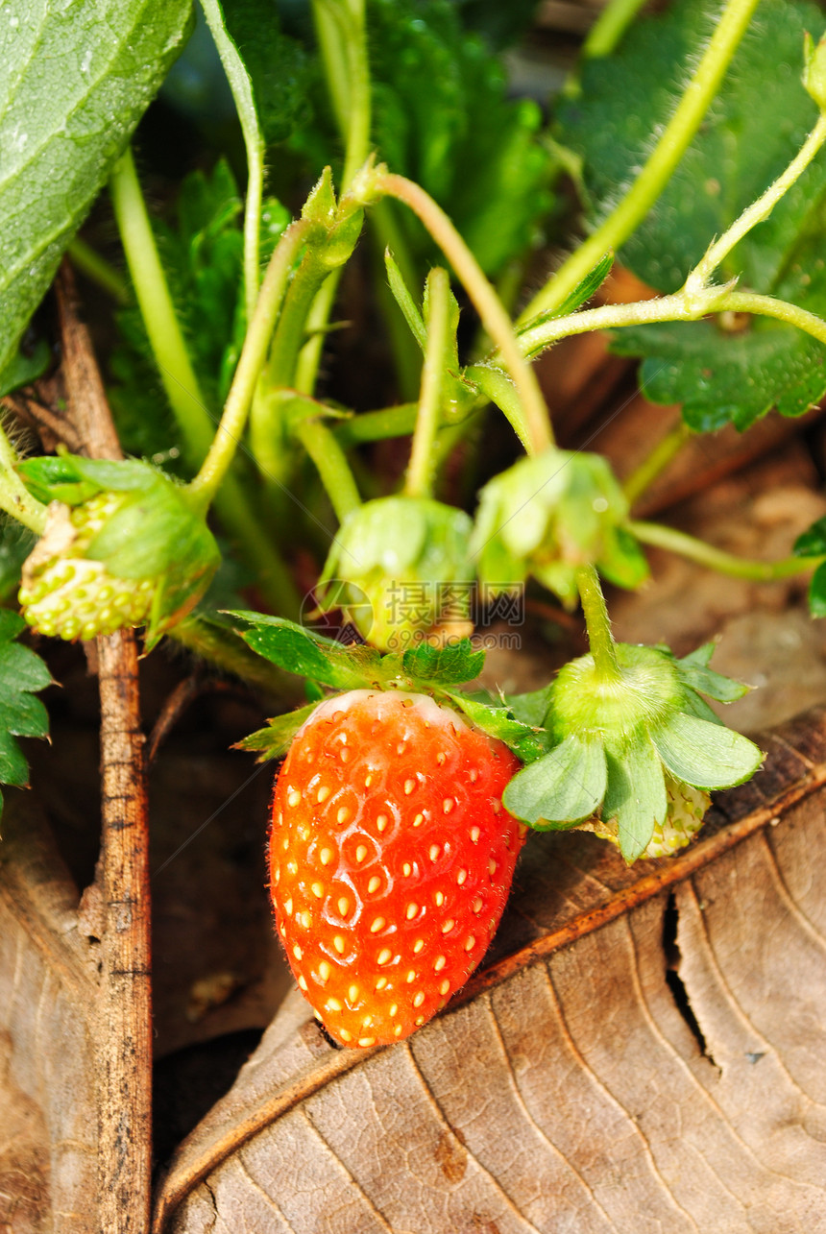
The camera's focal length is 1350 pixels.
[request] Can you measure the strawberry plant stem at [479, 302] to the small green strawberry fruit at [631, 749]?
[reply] About 4.9 cm.
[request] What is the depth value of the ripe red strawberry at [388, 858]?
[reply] About 13.8 cm.
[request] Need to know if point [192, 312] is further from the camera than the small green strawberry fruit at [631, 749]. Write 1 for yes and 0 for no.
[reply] 1
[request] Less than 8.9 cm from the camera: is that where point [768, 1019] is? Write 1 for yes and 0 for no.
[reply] 0
